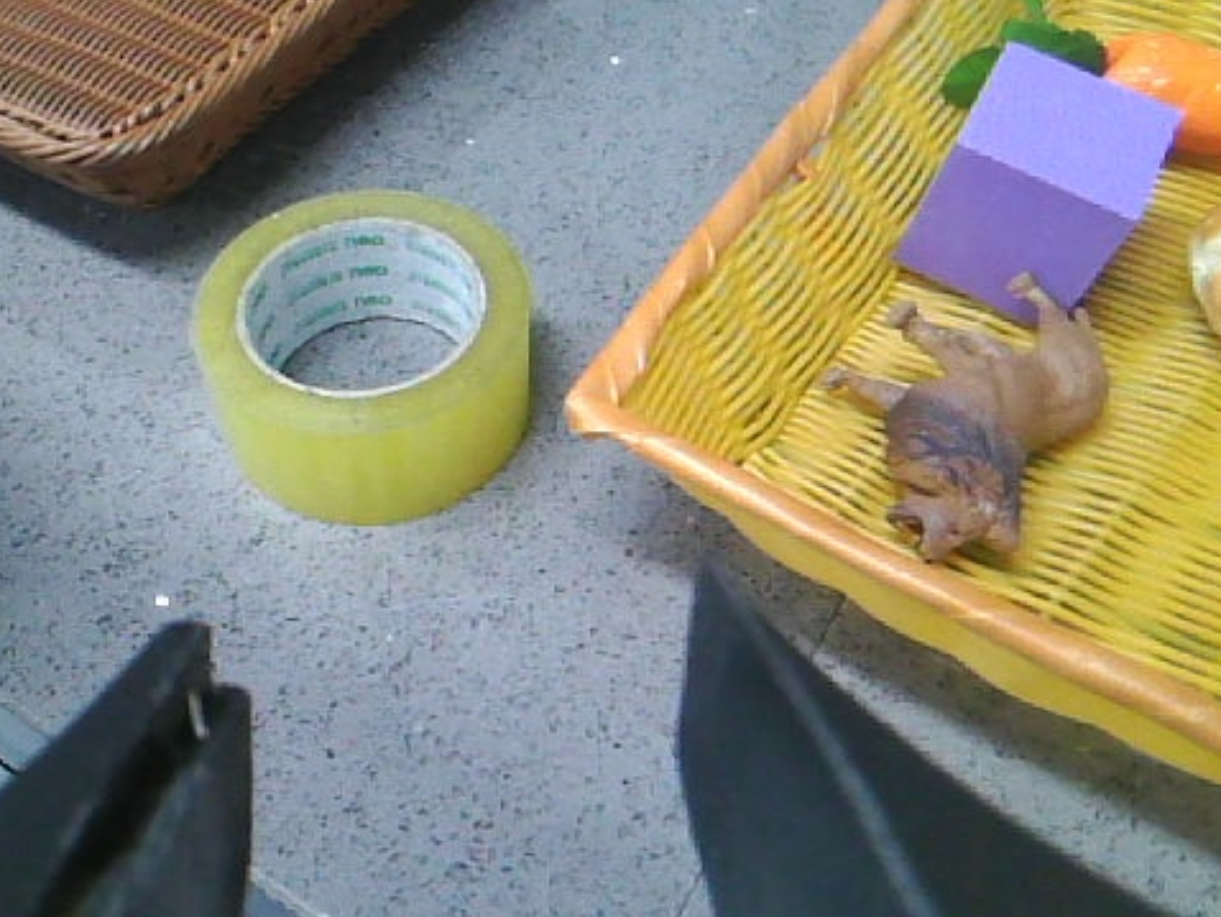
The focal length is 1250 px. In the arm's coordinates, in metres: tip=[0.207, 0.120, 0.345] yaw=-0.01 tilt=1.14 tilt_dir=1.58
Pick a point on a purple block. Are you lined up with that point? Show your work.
Purple block: pixel (1043, 185)
Where the gripper would land if it went straight down: below the image
Gap right in the image ≈ 0.179 m
Gap up in the image ≈ 0.258 m
Image right, in the arm's axes = (cos(yaw), sin(yaw)) = (cos(-0.01), sin(-0.01)) = (1.000, -0.010)
Image up, in the arm's axes = (-sin(yaw), cos(yaw)) = (0.010, 1.000)
Move = gap right · image right + gap up · image up = 0.179 · (1.000, -0.010) + 0.258 · (0.010, 1.000) = (0.182, 0.256) m
New position = tip + move = (0.207, 0.120) + (0.182, 0.256) = (0.389, 0.376) m
Distance to move = √(0.182² + 0.256²) = 0.314 m
Lined up (within 0.02 m)? 0.314 ≥ 0.02, so no
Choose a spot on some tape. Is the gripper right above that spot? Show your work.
Tape: pixel (384, 453)
Where the gripper would land if it went straight down: below the image
Gap right in the image ≈ -0.029 m
Gap up in the image ≈ 0.190 m
Image right, in the arm's axes = (cos(yaw), sin(yaw)) = (cos(-0.01), sin(-0.01)) = (1.000, -0.010)
Image up, in the arm's axes = (-sin(yaw), cos(yaw)) = (0.010, 1.000)
Move = gap right · image right + gap up · image up = -0.029 · (1.000, -0.010) + 0.190 · (0.010, 1.000) = (-0.027, 0.190) m
New position = tip + move = (0.207, 0.120) + (-0.027, 0.190) = (0.180, 0.310) m
Distance to move = √((-0.027)² + 0.190²) = 0.192 m
Lined up (within 0.02 m)? 0.192 ≥ 0.02, so no
